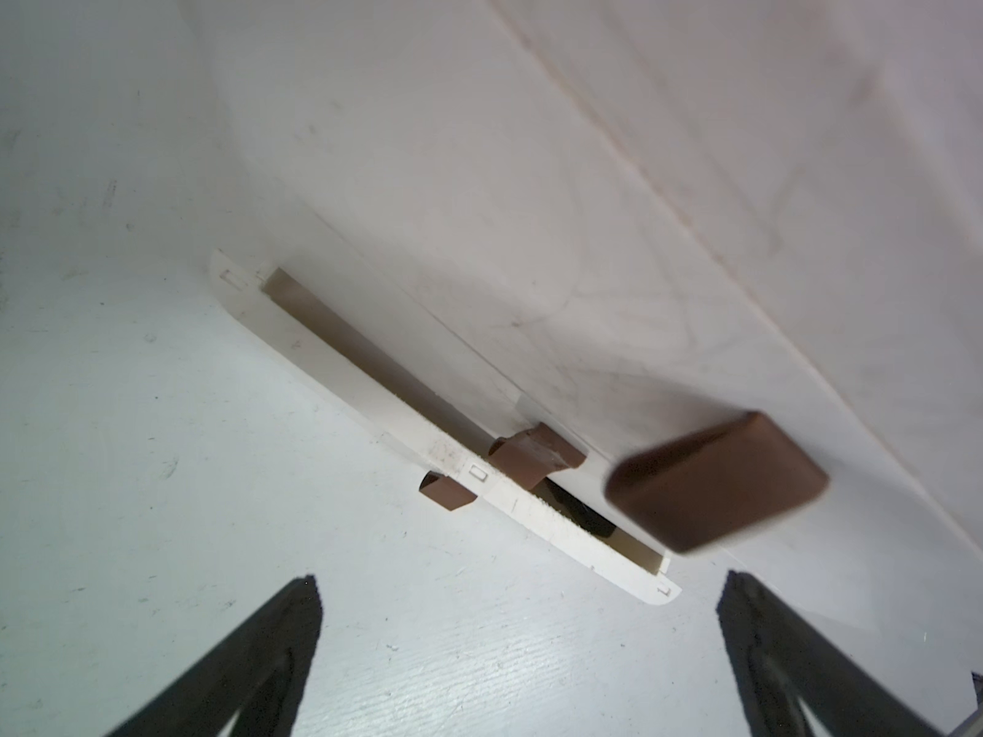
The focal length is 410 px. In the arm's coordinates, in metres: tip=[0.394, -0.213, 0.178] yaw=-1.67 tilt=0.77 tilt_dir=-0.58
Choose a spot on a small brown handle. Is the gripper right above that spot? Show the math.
Small brown handle: at (448, 494)
Going straight down, the gripper lands at: (408, 509)
Offset right in the picture ≈ 0.014 m
Offset up in the picture ≈ 0.010 m
Picture right, in the arm's axes = (cos(yaw), sin(yaw)) = (cos(-1.67), sin(-1.67)) = (-0.099, -0.995)
Picture up, in the arm's axes = (-sin(yaw), cos(yaw)) = (0.995, -0.099)
Move = offset right × picture right + offset up × picture up = 0.014 × (-0.099, -0.995) + 0.010 × (0.995, -0.099) = (0.009, -0.015) m
Goal = tip + move = (0.394, -0.213) + (0.009, -0.015) = (0.403, -0.228) m
Distance to move = √(0.009² + (-0.015)²) = 0.017 m
Lined up (within 0.02 m)? 0.017 < 0.02, so yes
